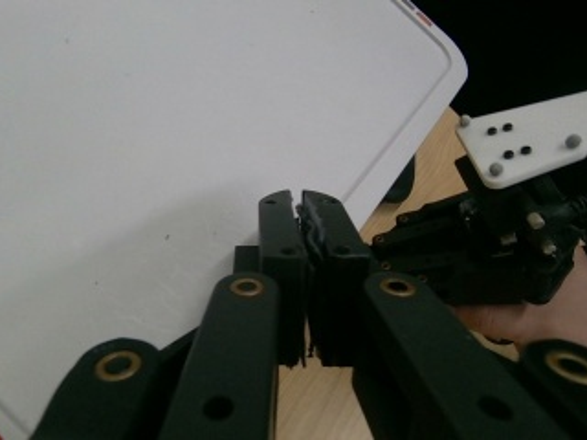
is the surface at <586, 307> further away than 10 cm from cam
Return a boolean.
True

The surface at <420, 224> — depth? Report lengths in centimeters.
Approximately 25.9 cm.

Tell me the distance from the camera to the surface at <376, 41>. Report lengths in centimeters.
Approximately 18.2 cm.

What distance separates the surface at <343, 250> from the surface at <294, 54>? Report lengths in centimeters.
Approximately 10.2 cm.

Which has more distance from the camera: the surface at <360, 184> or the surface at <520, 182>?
The surface at <520, 182>.

